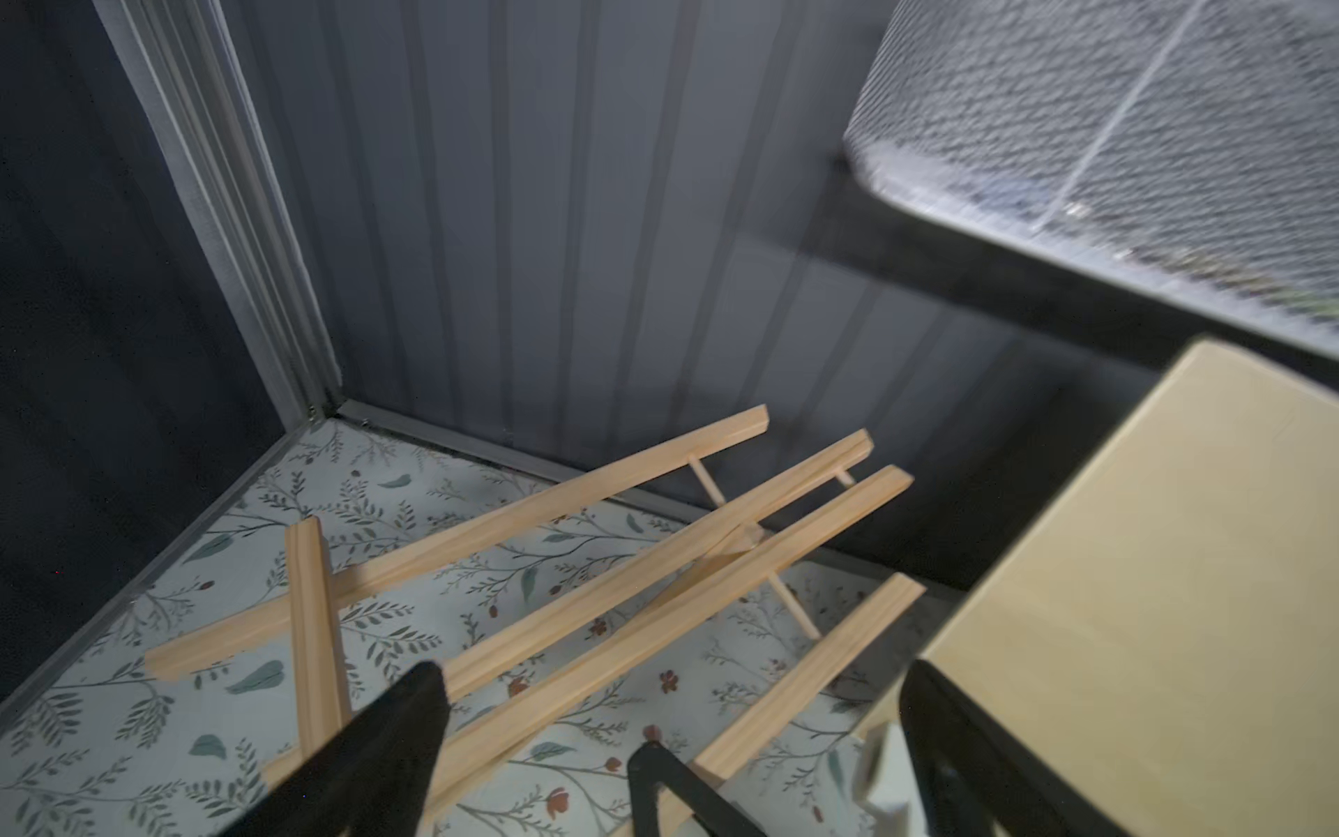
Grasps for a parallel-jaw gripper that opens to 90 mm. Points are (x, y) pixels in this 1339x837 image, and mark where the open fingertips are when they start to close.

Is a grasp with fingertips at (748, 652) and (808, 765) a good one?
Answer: Yes

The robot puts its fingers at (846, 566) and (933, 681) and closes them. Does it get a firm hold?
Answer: No

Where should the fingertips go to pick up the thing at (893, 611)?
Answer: [[756, 661], [805, 749]]

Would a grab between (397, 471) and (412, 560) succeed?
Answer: No

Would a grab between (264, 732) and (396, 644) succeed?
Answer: Yes

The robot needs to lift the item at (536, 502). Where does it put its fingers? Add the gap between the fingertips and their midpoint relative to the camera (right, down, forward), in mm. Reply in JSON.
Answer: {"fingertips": [[457, 511], [534, 595]], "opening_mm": 66, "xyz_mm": [-96, 69, 258]}

